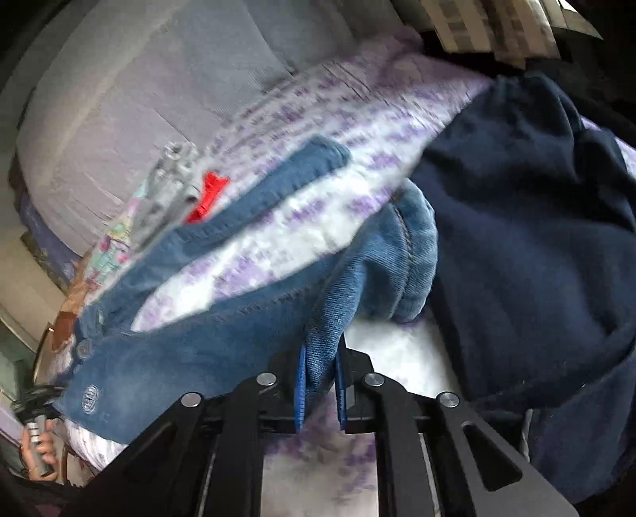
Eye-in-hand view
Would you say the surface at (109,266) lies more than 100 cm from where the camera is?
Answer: no
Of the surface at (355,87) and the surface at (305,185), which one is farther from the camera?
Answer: the surface at (355,87)
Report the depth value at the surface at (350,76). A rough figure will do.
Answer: 50 cm
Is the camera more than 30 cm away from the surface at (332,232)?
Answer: no
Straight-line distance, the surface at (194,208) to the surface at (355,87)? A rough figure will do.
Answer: 51 cm
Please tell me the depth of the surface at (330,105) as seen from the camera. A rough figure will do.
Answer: 53 cm
